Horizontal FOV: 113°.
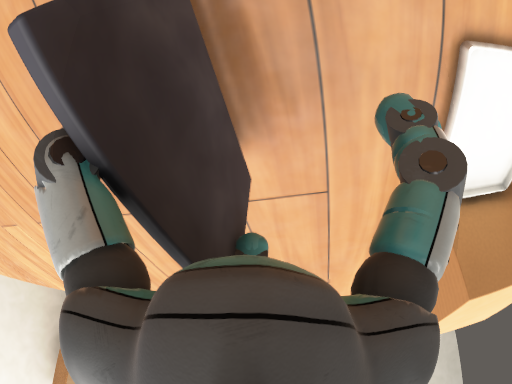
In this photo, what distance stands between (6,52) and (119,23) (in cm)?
27.8

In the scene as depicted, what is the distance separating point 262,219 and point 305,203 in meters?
0.069

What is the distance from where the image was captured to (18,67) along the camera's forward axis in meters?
0.185

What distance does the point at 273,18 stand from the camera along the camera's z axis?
0.568 ft

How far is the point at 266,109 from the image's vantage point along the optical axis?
239 mm

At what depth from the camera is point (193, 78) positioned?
12.7 cm

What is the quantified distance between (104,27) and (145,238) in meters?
0.426

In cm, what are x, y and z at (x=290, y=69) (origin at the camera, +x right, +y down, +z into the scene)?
(3.0, -10.6, 20.7)

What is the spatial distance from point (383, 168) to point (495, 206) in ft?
0.702

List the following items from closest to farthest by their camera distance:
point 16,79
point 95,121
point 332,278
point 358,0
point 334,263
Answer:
point 95,121 < point 358,0 < point 16,79 < point 334,263 < point 332,278

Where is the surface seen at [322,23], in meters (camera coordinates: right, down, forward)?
(0.053, -0.134, 0.173)

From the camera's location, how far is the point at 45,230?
5.4 centimetres

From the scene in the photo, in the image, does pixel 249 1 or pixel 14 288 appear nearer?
pixel 249 1

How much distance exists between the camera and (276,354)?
26mm

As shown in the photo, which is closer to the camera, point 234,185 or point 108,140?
point 108,140

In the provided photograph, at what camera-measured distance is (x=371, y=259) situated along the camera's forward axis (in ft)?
0.203

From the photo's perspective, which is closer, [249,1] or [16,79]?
[249,1]

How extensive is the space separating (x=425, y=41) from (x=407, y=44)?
0.063 feet

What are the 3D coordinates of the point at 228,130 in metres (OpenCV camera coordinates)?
(-0.020, -0.044, 0.181)

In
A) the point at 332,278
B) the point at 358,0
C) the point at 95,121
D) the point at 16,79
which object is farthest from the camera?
the point at 332,278

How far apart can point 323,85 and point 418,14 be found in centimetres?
11.2

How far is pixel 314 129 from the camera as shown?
25.3cm

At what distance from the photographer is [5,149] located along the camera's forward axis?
277 millimetres
